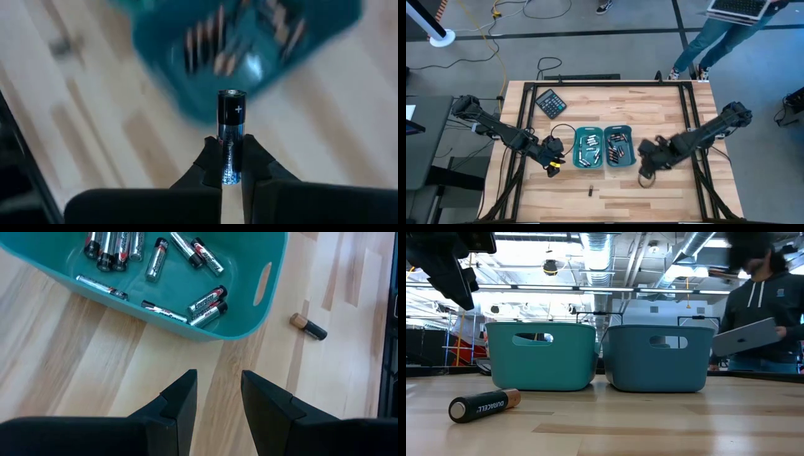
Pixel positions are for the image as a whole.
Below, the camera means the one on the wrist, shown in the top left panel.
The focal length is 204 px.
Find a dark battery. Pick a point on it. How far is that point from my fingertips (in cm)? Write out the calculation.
Where the fingertips would meet: at (220, 148), depth ≈ 10.9 cm
Dark battery: at (231, 133), depth ≈ 9.5 cm
Forward = object depth - fingertip depth = 9.5 - 10.9 = -1.4 cm
Right of the fingertips ≈ 0.4 cm
Down from the fingertips ≈ -0.9 cm
Straight-line distance = √(forward² + right² + down²) = √((-1.4)² + 0.4² + (-0.9)²) = 1.7 cm
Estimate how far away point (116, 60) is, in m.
0.288
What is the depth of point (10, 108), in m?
0.305
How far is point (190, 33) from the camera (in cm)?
26.0
